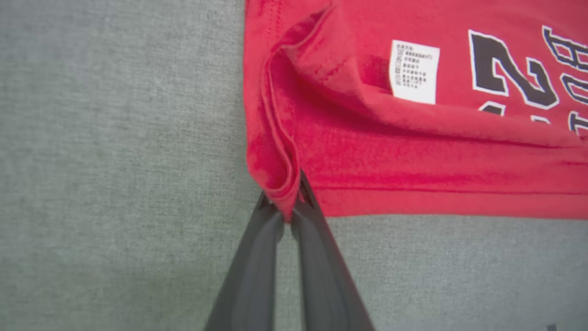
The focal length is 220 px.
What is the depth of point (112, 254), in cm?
9.8
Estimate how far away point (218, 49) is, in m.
0.112
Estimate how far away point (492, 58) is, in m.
0.148
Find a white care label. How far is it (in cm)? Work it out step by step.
Location: (414, 71)
Opposite edges: (410, 99), (417, 44)
Apparent span = √((417 − 410)² + (99 − 44)²) = 55 px
Actual span ≈ 2.9 cm
Distance from the camera = focal length × actual span ÷ apparent span = 220 × 2.9 ÷ 55 = 11.6 cm
